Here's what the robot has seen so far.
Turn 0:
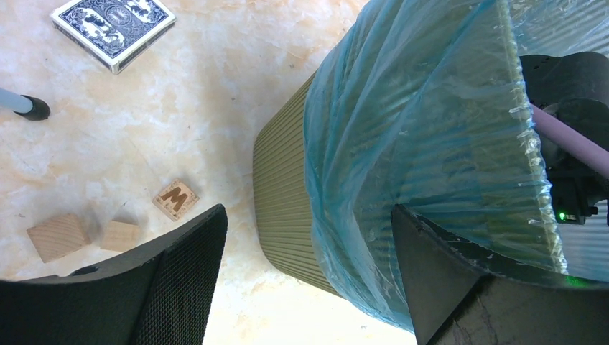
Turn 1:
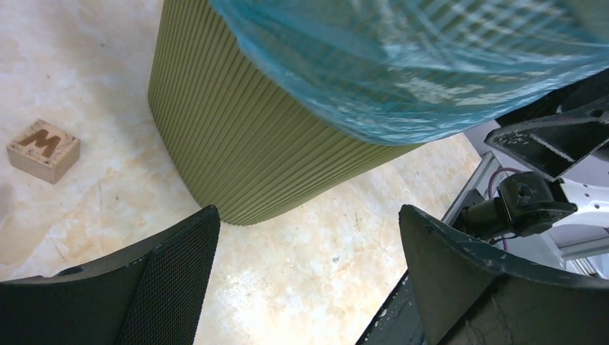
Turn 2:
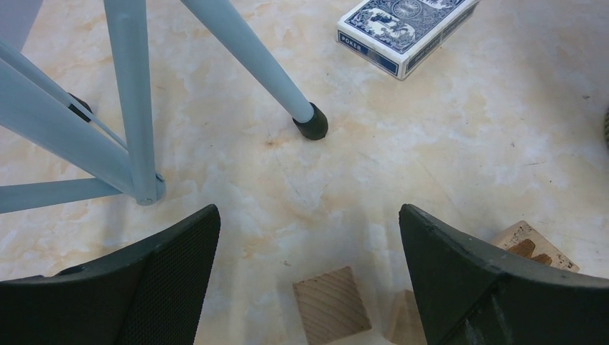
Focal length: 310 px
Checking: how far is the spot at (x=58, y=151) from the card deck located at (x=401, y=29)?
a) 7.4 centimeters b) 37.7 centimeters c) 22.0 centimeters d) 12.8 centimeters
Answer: c
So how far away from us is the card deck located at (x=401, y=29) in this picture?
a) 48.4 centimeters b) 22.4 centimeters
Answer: b
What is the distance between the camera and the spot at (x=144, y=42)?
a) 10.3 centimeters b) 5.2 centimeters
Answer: a
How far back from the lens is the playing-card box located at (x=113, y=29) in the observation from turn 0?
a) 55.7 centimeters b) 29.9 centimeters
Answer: b
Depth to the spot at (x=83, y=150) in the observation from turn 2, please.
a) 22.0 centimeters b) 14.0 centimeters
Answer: b
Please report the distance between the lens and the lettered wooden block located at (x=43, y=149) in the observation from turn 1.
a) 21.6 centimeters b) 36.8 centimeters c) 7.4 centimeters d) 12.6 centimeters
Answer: a
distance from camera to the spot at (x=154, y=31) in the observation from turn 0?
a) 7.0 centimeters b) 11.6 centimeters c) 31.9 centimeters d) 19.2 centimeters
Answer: c
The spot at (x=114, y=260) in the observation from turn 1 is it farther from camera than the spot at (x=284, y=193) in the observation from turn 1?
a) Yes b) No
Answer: b
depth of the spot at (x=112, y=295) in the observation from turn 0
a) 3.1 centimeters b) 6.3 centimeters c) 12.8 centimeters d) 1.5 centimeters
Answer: b
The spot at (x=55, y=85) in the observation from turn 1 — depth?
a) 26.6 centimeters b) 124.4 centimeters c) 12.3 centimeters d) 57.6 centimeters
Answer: a
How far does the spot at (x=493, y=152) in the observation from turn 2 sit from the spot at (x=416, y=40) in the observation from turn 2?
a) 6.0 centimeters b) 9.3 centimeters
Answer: b
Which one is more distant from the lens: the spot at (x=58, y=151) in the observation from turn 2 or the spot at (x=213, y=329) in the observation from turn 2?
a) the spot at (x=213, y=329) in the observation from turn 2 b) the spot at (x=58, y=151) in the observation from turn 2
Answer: a
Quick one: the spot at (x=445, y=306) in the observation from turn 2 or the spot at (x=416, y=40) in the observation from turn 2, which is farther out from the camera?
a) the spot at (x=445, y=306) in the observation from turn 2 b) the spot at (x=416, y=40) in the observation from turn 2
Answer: b
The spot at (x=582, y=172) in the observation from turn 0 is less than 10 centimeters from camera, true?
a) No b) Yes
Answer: a
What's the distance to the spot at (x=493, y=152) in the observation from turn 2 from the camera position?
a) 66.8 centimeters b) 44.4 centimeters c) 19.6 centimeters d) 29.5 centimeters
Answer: c
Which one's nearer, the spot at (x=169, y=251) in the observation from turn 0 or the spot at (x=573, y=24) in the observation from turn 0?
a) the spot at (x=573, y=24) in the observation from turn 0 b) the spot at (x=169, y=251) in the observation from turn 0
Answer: b
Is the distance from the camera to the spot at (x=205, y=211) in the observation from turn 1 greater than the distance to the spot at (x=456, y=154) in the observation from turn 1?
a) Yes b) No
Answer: b
